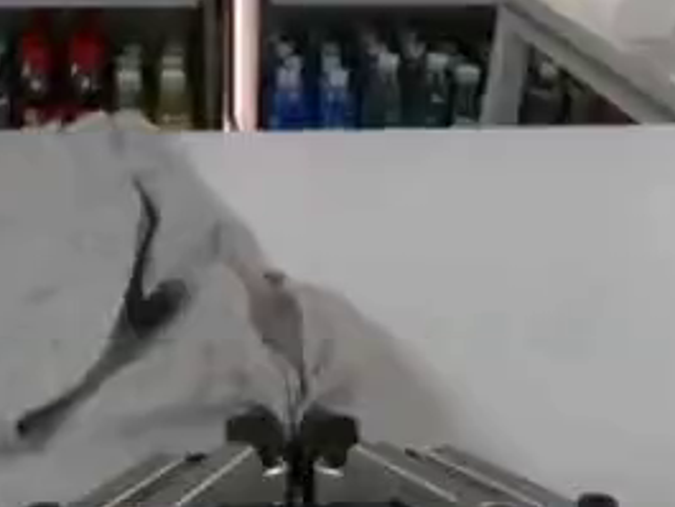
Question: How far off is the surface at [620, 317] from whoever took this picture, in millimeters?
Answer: Depth: 420 millimeters.

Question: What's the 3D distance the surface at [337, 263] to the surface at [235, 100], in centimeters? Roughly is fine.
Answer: Best guess: 83 centimeters.

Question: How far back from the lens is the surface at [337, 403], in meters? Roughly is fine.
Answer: The camera is 0.34 meters from the surface at [337, 403].

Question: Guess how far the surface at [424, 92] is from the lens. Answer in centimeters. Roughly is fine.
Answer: It's 139 centimeters away.

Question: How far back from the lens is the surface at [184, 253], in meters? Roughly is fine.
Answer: I'd say 0.42 meters.

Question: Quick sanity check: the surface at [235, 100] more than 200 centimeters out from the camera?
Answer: no

